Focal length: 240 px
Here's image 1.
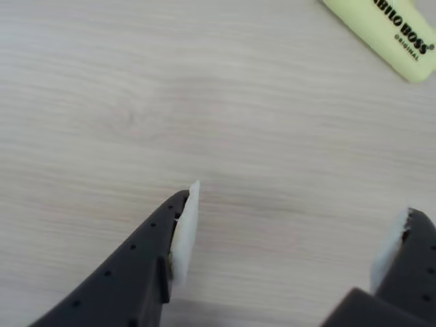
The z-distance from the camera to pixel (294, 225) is 13 cm.
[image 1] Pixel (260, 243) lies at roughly 13 cm from the camera.
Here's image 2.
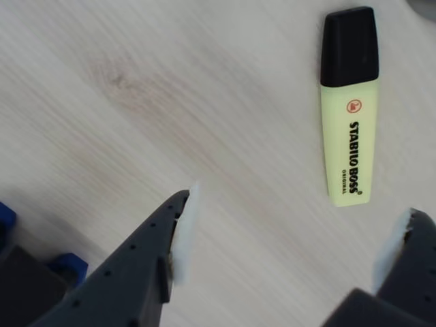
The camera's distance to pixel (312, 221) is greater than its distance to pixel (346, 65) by 6 cm.
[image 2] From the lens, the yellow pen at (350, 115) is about 18 cm away.
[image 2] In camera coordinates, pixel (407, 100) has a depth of 18 cm.
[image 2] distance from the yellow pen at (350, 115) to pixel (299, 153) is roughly 4 cm
